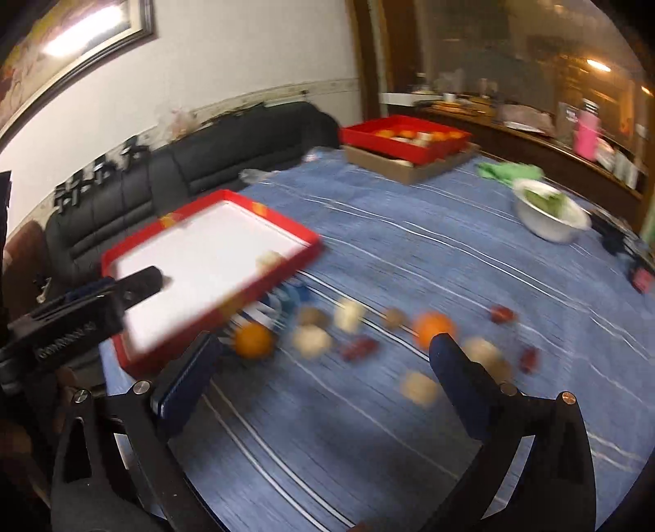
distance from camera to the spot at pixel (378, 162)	47.3 centimetres
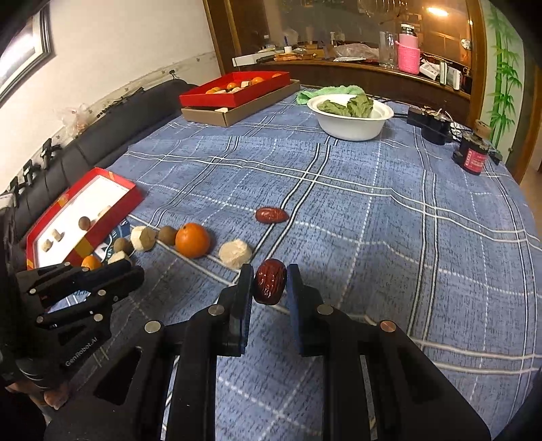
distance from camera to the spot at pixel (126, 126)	96.2 centimetres
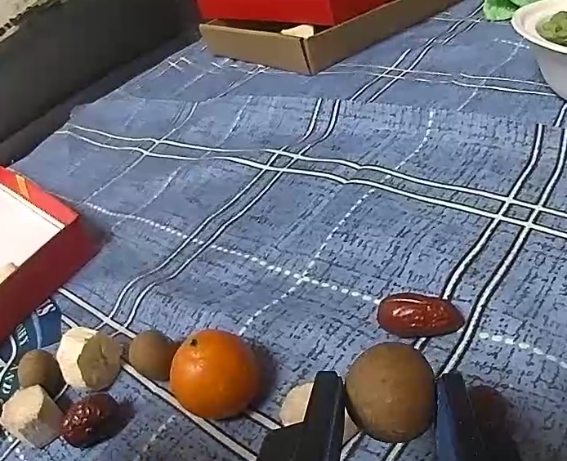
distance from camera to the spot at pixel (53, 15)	121.9 centimetres
